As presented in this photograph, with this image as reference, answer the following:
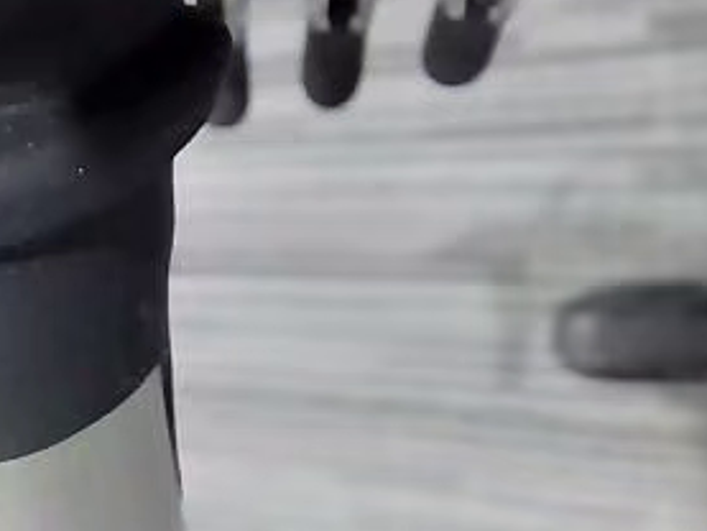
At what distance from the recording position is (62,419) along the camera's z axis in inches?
2.63

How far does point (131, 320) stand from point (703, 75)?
0.525m

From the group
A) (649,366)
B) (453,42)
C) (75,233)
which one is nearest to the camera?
(75,233)

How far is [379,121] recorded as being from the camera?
560 millimetres

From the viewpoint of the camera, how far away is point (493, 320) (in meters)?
0.537

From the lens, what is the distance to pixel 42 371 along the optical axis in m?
0.063

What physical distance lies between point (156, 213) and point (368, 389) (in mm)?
496

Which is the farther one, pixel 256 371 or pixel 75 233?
pixel 256 371

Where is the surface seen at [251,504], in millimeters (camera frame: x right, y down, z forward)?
(-75, 171, 570)

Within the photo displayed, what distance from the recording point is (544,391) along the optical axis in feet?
1.732

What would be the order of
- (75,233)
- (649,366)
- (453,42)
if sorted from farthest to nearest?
1. (649,366)
2. (453,42)
3. (75,233)

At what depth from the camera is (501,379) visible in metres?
0.534

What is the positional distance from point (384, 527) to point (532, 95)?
312 mm

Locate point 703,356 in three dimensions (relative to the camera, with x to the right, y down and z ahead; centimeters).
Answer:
(21.4, 5.3, 50.6)

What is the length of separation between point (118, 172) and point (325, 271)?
507 mm

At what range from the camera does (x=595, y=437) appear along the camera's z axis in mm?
519

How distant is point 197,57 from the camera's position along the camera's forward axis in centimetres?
6.5

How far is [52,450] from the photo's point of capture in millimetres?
68

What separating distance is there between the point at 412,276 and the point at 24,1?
508mm

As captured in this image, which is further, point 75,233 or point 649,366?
point 649,366

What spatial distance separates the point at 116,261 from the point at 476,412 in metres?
0.493

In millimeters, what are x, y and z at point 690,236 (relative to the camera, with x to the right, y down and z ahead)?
(211, -21, 511)
